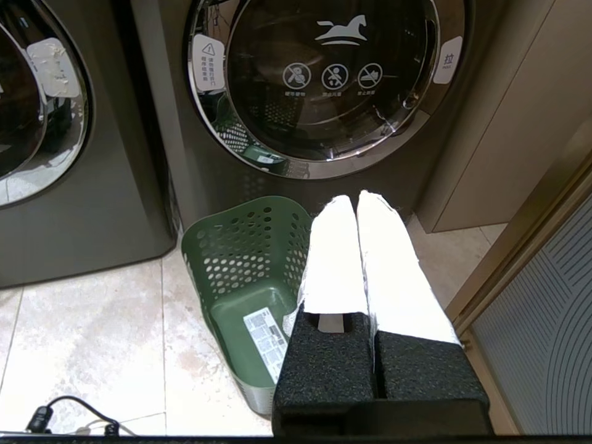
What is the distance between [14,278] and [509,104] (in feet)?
4.039

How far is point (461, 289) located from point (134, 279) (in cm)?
83.0

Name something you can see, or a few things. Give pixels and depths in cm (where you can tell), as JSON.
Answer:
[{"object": "black cable", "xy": [41, 419]}, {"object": "basket", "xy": [240, 272], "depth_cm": 99.9}]

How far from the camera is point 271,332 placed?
3.265 ft

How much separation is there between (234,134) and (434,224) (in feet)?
2.197

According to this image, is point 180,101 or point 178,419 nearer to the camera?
point 180,101

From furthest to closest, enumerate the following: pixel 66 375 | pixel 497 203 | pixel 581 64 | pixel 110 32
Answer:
1. pixel 497 203
2. pixel 66 375
3. pixel 581 64
4. pixel 110 32

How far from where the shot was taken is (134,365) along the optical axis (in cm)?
93.3

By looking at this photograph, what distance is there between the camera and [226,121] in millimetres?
772

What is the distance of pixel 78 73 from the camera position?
26.59 inches

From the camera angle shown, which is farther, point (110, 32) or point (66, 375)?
point (66, 375)

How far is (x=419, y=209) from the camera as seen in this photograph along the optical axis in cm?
118.5

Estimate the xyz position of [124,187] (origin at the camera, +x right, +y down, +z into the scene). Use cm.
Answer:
(-37.4, -7.6, 88.6)

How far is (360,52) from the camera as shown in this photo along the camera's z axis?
2.376 feet

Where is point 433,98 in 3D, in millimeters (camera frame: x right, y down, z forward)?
(288, -262, 819)

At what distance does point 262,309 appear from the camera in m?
1.032

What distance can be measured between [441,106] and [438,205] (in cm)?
34.1

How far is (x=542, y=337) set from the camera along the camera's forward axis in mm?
716
